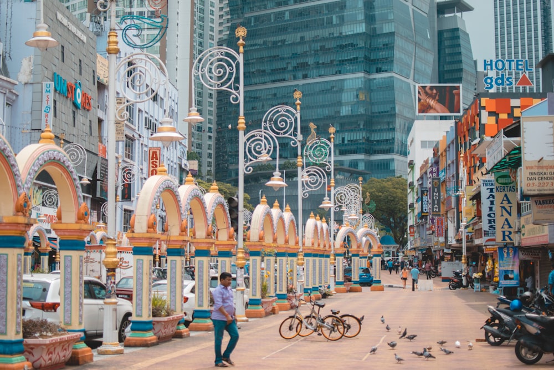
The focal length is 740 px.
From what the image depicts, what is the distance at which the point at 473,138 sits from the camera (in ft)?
177

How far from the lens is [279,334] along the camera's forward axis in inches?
763

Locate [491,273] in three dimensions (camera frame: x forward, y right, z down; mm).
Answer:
(49188, 14254, 5864)

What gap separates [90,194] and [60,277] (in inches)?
1619

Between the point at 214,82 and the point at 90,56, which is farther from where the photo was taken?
the point at 90,56

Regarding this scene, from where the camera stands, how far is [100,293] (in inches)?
658

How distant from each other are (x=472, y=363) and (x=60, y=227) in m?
8.27

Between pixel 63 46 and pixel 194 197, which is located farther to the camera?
pixel 63 46

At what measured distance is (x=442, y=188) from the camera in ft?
242

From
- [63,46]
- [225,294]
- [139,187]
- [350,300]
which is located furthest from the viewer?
[139,187]

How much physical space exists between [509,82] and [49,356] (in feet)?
160

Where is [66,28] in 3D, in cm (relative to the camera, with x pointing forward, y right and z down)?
(4912, -1398, -1042)

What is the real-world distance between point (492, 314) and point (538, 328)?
3107 mm

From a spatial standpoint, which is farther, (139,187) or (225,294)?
(139,187)

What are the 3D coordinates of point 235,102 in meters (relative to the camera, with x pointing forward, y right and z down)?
(22.62, -1.28, -2.51)

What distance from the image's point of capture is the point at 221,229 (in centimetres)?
2250

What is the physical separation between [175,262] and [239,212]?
4.56 metres

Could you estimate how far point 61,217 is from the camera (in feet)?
45.6

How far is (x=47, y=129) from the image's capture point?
43.9 ft

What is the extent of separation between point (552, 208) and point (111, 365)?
12.0 metres

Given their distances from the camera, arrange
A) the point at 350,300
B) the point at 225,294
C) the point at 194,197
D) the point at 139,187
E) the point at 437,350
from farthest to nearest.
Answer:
the point at 139,187, the point at 350,300, the point at 194,197, the point at 437,350, the point at 225,294

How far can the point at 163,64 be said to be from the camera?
1580 cm

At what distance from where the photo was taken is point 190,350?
1603 centimetres
